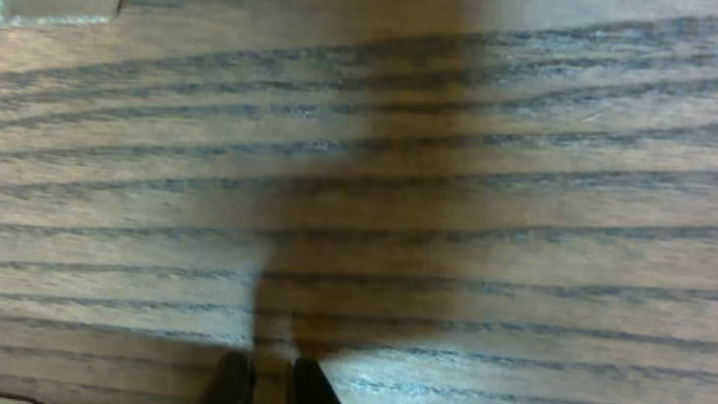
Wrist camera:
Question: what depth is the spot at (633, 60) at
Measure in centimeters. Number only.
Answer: 8.4

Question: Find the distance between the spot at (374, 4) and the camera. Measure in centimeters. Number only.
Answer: 8.3

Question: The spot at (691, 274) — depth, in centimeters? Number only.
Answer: 9.3

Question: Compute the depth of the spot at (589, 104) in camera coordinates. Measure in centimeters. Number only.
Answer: 8.6

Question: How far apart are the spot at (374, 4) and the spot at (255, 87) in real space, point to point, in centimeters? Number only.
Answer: 2.3

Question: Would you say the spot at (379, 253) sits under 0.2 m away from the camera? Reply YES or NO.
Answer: YES

